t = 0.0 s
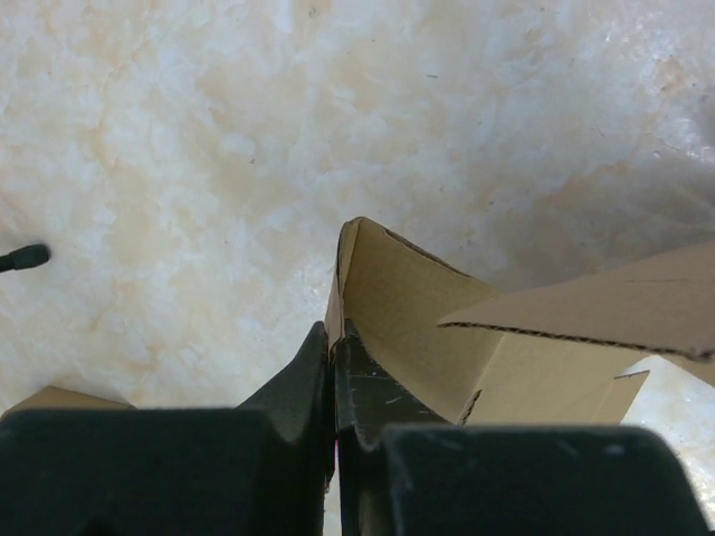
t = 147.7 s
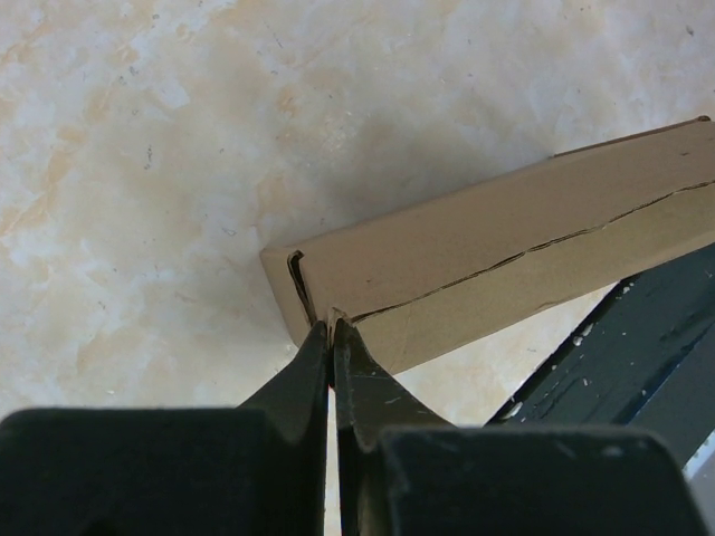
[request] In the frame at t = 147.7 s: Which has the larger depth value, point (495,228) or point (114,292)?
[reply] point (114,292)
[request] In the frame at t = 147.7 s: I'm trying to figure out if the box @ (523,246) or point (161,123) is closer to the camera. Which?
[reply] the box @ (523,246)
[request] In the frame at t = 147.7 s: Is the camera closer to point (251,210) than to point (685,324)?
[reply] yes
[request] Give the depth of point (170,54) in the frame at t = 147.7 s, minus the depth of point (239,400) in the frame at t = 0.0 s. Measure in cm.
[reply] -16.9 centimetres
